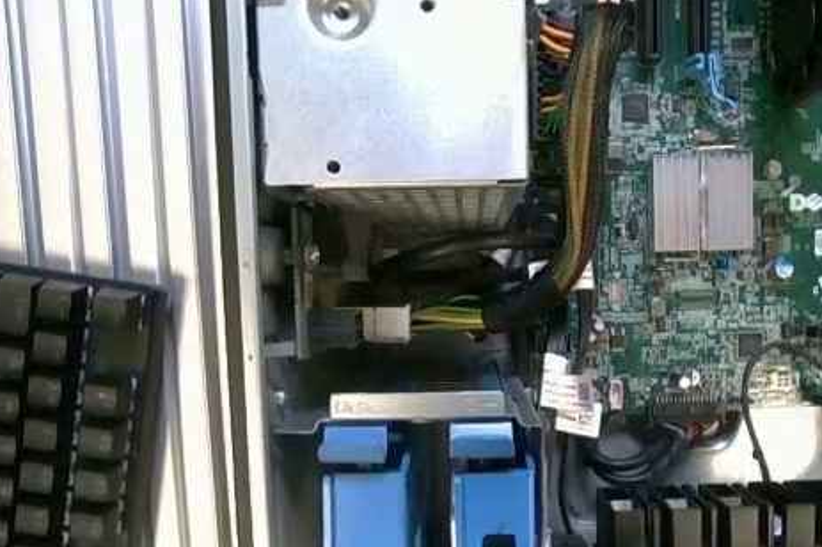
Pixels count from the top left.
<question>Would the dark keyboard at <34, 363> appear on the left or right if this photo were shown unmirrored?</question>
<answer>left</answer>
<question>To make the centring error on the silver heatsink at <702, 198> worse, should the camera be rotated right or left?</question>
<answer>left</answer>
